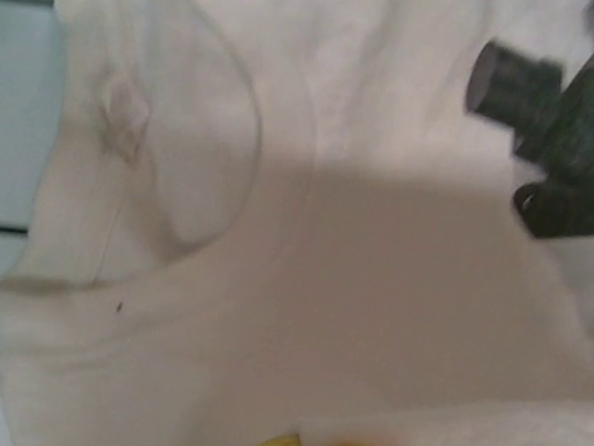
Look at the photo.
Give the depth of pixel (201, 318) relative to the camera. Report lengths in metres. Answer: 0.218 m
What's the camera depth reading for pixel (306, 321) in metres? Answer: 0.222 m
Give me the range from the camera to pixel (50, 16). Report lengths in metres. Answer: 0.246 m
Range to pixel (536, 287) in metres? Answer: 0.234 m
How far does the camera sit from pixel (125, 82) in metres? Answer: 0.241 m
Let me know the depth of pixel (136, 424). Report lengths in metres. Answer: 0.206 m
